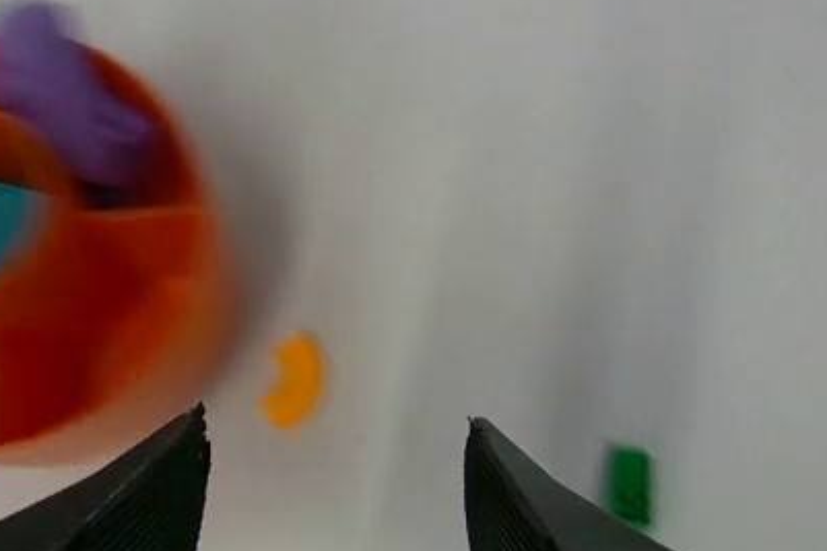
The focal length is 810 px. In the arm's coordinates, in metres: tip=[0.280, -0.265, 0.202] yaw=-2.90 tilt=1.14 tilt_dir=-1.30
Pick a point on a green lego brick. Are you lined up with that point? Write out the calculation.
Green lego brick: pixel (625, 463)
Where the gripper would land, going straight down: (385, 497)
Gap right in the image ≈ 0.097 m
Gap up in the image ≈ 0.013 m
Image right, in the arm's axes = (cos(yaw), sin(yaw)) = (cos(-2.90), sin(-2.90)) = (-0.971, -0.239)
Image up, in the arm's axes = (-sin(yaw), cos(yaw)) = (0.239, -0.971)
Move = gap right * image right + gap up * image up = 0.097 * (-0.971, -0.239) + 0.013 * (0.239, -0.971) = (-0.091, -0.036) m
New position = tip + move = (0.280, -0.265) + (-0.091, -0.036) = (0.189, -0.301) m
Length of the move = sqrt((-0.091)^2 + (-0.036)^2) = 0.098 m
Lined up (within 0.02 m)? 0.098 >= 0.02, so no
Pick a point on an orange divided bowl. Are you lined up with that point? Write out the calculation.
Orange divided bowl: pixel (100, 331)
Where the gripper would land, going straight down: (385, 497)
Gap right in the image ≈ -0.109 m
Gap up in the image ≈ 0.060 m
Image right, in the arm's axes = (cos(yaw), sin(yaw)) = (cos(-2.90), sin(-2.90)) = (-0.971, -0.239)
Image up, in the arm's axes = (-sin(yaw), cos(yaw)) = (0.239, -0.971)
Move = gap right * image right + gap up * image up = -0.109 * (-0.971, -0.239) + 0.060 * (0.239, -0.971) = (0.120, -0.032) m
New position = tip + move = (0.280, -0.265) + (0.120, -0.032) = (0.400, -0.297) m
Length of the move = sqrt(0.120^2 + (-0.032)^2) = 0.124 m
Lined up (within 0.02 m)? 0.124 >= 0.02, so no
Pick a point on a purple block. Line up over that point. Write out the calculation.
Purple block: pixel (40, 77)
Where the gripper would land, going straight down: (385, 497)
Gap right in the image ≈ -0.105 m
Gap up in the image ≈ 0.124 m
Image right, in the arm's axes = (cos(yaw), sin(yaw)) = (cos(-2.90), sin(-2.90)) = (-0.971, -0.239)
Image up, in the arm's axes = (-sin(yaw), cos(yaw)) = (0.239, -0.971)
Move = gap right * image right + gap up * image up = -0.105 * (-0.971, -0.239) + 0.124 * (0.239, -0.971) = (0.132, -0.095) m
New position = tip + move = (0.280, -0.265) + (0.132, -0.095) = (0.412, -0.360) m
Length of the move = sqrt(0.132^2 + (-0.095)^2) = 0.163 m
Already lined up (within 0.02 m)? 0.163 >= 0.02, so no
